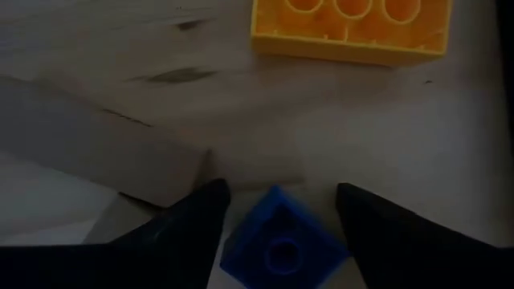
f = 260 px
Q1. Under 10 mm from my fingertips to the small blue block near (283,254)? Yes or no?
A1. no

